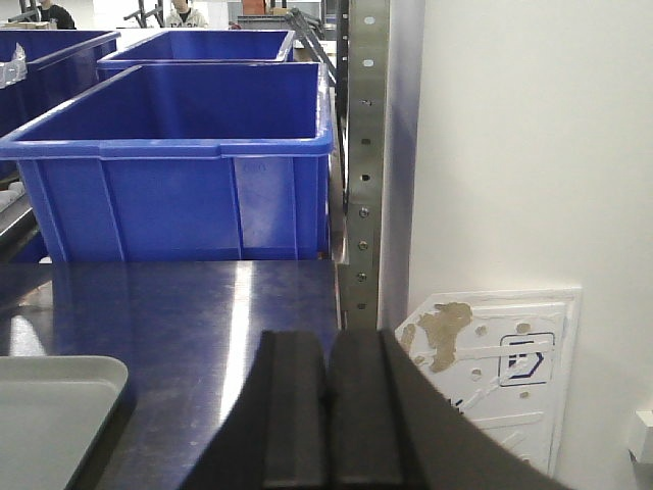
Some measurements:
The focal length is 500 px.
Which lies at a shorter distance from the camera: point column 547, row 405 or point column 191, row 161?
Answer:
Point column 191, row 161.
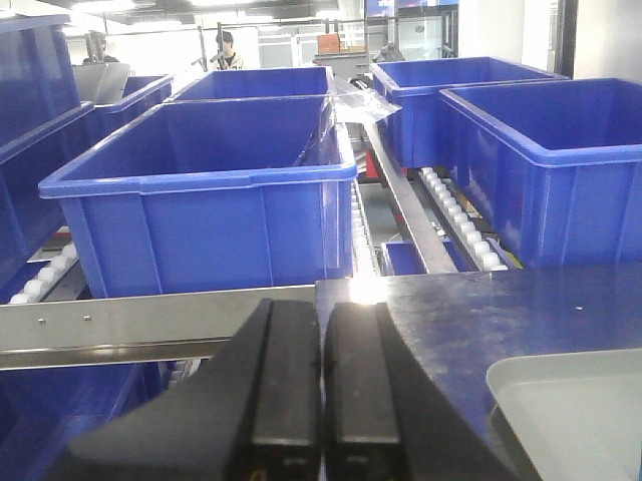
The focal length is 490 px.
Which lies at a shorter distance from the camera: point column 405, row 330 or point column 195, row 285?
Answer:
Point column 405, row 330.
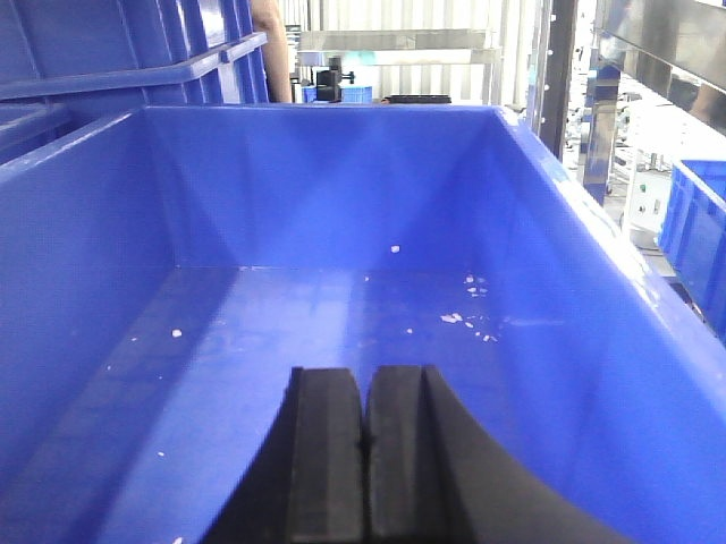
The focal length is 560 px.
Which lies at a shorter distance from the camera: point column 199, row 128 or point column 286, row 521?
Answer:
Point column 286, row 521.
